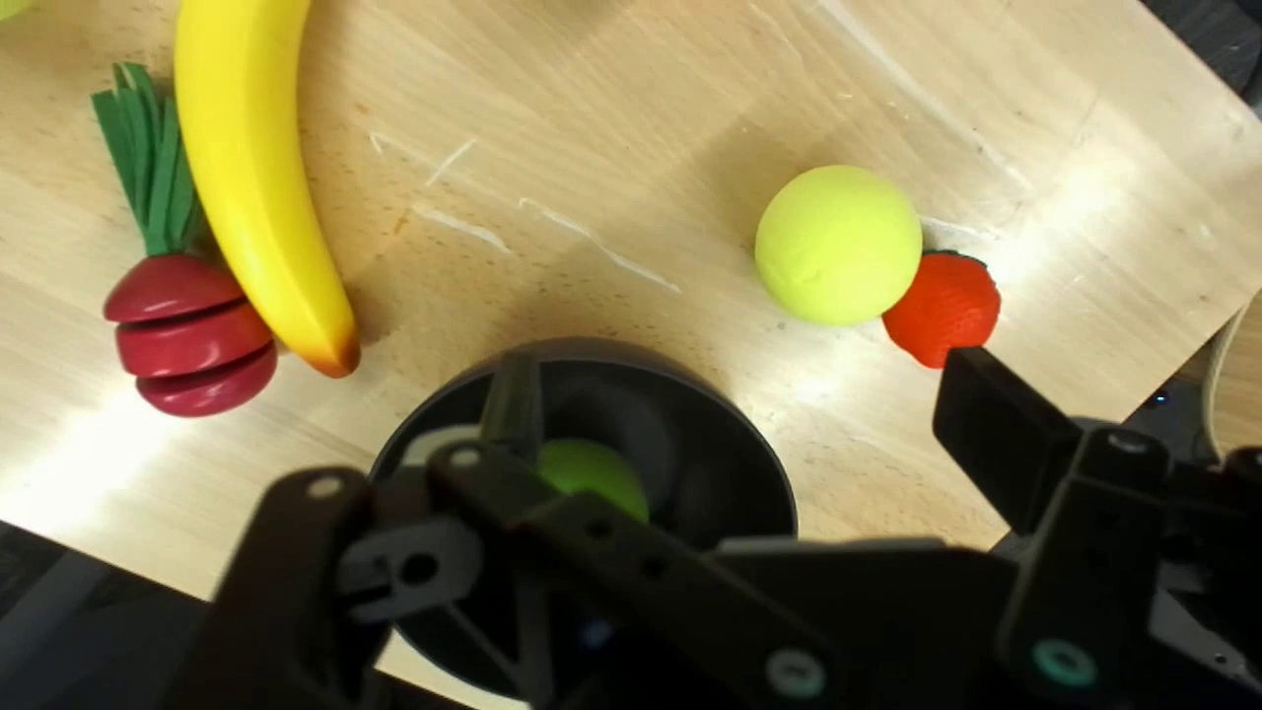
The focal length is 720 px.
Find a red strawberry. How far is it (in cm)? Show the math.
Pixel: (945, 307)
Opposite edges: (914, 358), (980, 261)
Size in the image = sqrt((980 - 914)^2 + (358 - 261)^2) = 117 px
Physical size: about 4.5 cm
Distance = focal length * physical size / size in the image = 720 * 4.5 / 117 = 27.7 cm
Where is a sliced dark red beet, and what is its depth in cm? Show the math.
Pixel: (193, 334)
Opposite edges: (189, 316), (200, 372)
Size in the image = sqrt((200 - 189)^2 + (372 - 316)^2) = 57 px
Physical size: about 2.1 cm
Distance = focal length * physical size / size in the image = 720 * 2.1 / 57 = 26.5 cm
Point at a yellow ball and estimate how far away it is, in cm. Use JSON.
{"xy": [838, 245], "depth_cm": 25.5}
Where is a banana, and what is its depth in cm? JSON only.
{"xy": [246, 177], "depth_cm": 25.2}
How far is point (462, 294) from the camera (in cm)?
31.4
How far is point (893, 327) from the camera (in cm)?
30.1
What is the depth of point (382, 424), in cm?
33.5
